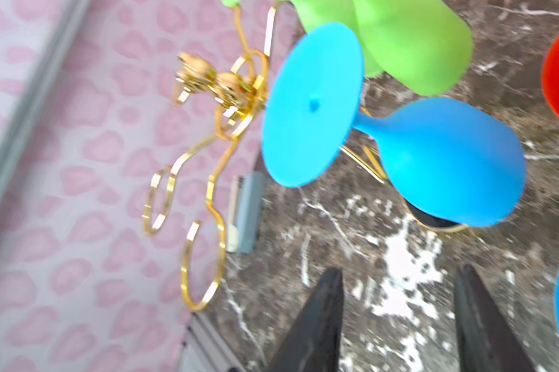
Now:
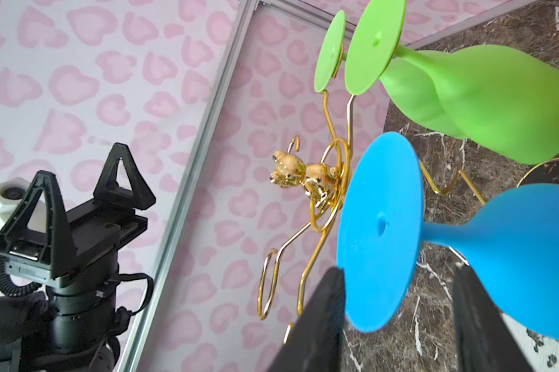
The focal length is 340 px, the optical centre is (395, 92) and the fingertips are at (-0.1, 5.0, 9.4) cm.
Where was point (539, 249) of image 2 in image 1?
[436, 142]
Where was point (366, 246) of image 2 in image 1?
[296, 126]
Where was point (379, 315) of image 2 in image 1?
[304, 173]
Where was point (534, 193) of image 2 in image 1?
[438, 103]
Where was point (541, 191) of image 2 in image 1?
[444, 102]
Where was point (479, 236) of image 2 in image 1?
[396, 129]
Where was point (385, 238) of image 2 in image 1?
[316, 117]
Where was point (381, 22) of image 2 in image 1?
out of view
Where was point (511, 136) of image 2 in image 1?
[418, 65]
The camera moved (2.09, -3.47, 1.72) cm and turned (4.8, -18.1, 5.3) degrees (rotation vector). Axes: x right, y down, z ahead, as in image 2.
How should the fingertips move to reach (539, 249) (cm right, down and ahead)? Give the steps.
Match in image 1: (436, 142)
Lens distortion: small
With the camera's turn undone = (436, 142) rotated by (-4.8, 18.1, -5.3) degrees = (562, 168)
Shift in y = 168 - 249 = -81 px
Pixels from centre = 168 - 92 = 76 px
Depth = (focal length * move down - pixels from centre * move ahead) / shift = (340 * (-3.47) - 76 * 1.72) / (-81) = (-1179.8 - 130.72) / (-81) = -1310.52 / (-81) = 16.2 cm
Right of the camera ≈ 6.9 cm
Down from the camera ≈ 7.0 cm
From the fingertips = (right, down, depth) - fingertips = (6.9, 7.0, 16.2) - (-0.1, 5.0, 9.4) = (7.0, 2.0, 6.8) cm
Between the fingers? no
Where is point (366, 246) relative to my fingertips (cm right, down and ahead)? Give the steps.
Match in image 1: (296, 126)
Lens distortion: small, but non-square pixels can throw off triangulation
Estimated depth ≈ 15.4 cm
Right of the camera ≈ -1.3 cm
Down from the camera ≈ 6.6 cm
From the fingertips = (right, down, depth) - fingertips = (-1.3, 6.6, 15.4) - (-0.1, 5.0, 9.4) = (-1.2, 1.6, 6.0) cm
Between the fingers? no
